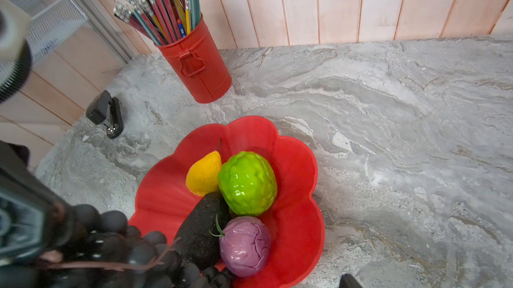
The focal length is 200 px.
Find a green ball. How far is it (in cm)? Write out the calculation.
Location: (246, 177)
Edges: (233, 155), (263, 212)
Apparent span = √((263 - 233)² + (212 - 155)²) = 64 px
Real span ≈ 7.1 cm
Distance from the camera = focal length · real span / apparent span = 200 · 7.1 / 64 = 22.2 cm
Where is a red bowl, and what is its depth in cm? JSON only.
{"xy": [165, 202], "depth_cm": 28.6}
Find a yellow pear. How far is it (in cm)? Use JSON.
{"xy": [200, 178], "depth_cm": 26.0}
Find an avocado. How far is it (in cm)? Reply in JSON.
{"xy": [196, 247], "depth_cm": 20.9}
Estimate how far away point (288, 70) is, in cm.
38.9
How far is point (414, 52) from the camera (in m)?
0.323
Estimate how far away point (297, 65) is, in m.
0.390
